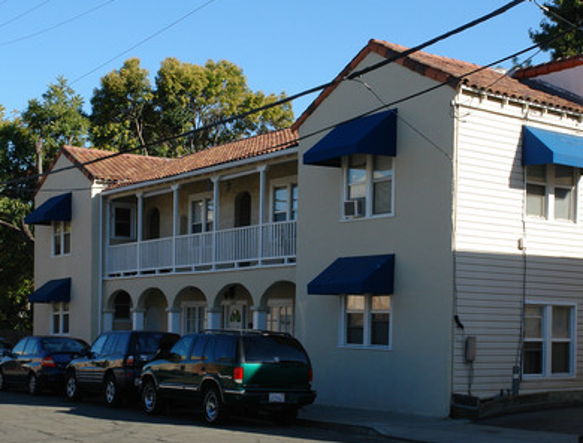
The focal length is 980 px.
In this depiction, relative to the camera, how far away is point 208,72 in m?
52.4

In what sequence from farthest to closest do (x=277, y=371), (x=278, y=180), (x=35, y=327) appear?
1. (x=35, y=327)
2. (x=278, y=180)
3. (x=277, y=371)

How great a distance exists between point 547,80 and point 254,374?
35.3 ft

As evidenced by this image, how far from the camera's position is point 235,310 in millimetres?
31018

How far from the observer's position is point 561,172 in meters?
21.4

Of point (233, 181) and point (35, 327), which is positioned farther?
point (35, 327)

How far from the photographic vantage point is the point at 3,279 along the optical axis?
158 feet

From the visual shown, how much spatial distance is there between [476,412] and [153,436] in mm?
6274

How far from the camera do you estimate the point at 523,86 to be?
22.5 meters

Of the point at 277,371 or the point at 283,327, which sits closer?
the point at 277,371

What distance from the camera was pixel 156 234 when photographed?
116ft

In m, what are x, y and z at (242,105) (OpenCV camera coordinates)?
(-2.59, -6.21, 53.13)

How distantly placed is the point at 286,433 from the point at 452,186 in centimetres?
597

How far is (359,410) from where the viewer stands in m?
20.8

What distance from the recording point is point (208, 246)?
2835 centimetres

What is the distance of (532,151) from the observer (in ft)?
66.4

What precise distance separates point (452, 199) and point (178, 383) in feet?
21.6

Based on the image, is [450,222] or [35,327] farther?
[35,327]

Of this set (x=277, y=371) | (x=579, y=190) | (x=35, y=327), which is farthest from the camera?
(x=35, y=327)

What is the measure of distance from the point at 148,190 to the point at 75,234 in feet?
17.2

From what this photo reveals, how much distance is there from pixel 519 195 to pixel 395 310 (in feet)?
11.8

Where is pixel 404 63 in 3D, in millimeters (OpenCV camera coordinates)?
(2408, -3356, 20881)

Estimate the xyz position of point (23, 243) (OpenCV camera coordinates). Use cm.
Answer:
(-1284, 106, 4769)
